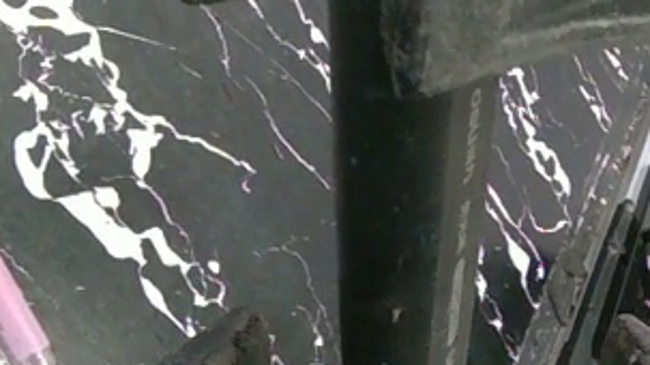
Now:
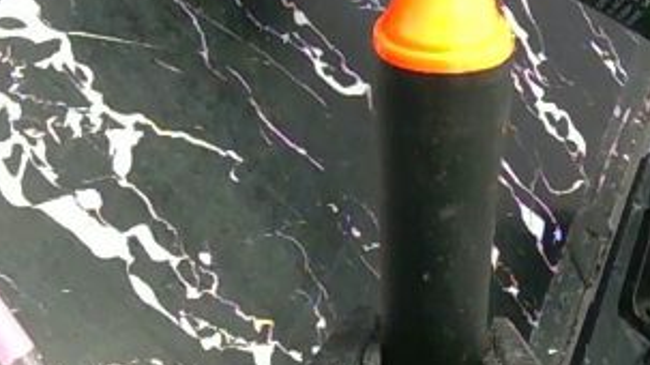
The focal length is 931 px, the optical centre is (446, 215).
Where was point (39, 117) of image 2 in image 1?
[65, 109]
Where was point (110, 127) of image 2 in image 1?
[132, 127]
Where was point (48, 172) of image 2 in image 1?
[70, 167]
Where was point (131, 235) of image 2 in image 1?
[145, 237]
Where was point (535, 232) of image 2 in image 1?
[520, 268]
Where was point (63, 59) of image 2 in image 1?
[91, 53]
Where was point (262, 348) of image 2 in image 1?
hidden
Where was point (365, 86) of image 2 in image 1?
hidden
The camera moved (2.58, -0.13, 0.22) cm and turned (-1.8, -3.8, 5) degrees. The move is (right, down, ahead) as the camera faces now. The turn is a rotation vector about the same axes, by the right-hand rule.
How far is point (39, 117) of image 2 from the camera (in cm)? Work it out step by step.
Match in image 1: (65, 109)
Lens distortion: small
With the camera's turn undone = (65, 109) rotated by (1.8, 3.8, -5) degrees = (125, 113)
Shift in x = 125 - 39 = 86 px
Pixels from centre = 125 - 446 = -321 px
Depth = (focal length · move right - pixels from centre · move ahead) / shift = (931 · 2.58 - (-321) · 0.22) / 86 = (2401.98 - (-70.62)) / 86 = 2472.6 / 86 = 28.8 cm
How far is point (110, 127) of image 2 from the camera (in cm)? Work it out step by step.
Match in image 1: (132, 127)
Lens distortion: small
With the camera's turn undone = (132, 127) rotated by (1.8, 3.8, -5) degrees = (191, 124)
Shift in x = 191 - 110 = 81 px
Pixels from centre = 191 - 446 = -255 px
Depth = (focal length · move right - pixels from centre · move ahead) / shift = (931 · 2.58 - (-255) · 0.22) / 81 = (2401.98 - (-56.1)) / 81 = 2458.08 / 81 = 30.3 cm
